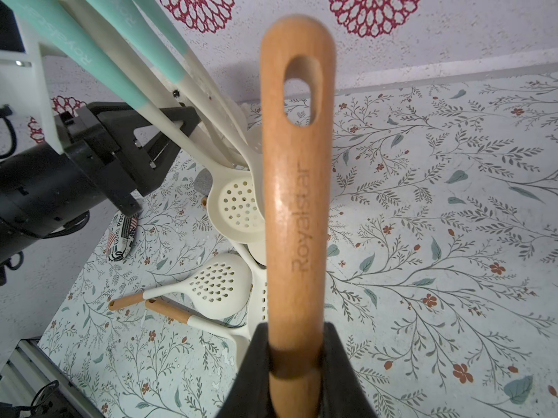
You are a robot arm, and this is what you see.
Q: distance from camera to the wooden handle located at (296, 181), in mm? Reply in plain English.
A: Somewhere near 63mm.
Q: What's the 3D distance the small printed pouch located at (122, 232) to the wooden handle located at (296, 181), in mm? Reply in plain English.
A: About 670mm.
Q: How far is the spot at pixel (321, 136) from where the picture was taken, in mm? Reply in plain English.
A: The depth is 62mm.
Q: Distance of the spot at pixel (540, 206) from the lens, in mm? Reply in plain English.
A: Close to 286mm.
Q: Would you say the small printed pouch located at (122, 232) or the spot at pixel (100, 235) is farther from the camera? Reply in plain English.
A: The spot at pixel (100, 235), I'd say.
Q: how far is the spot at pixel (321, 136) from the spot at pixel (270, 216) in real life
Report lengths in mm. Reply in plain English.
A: Estimated: 25mm.
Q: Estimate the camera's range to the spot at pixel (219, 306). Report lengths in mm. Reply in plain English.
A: The depth is 406mm.
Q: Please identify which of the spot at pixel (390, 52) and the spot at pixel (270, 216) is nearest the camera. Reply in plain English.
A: The spot at pixel (270, 216), I think.
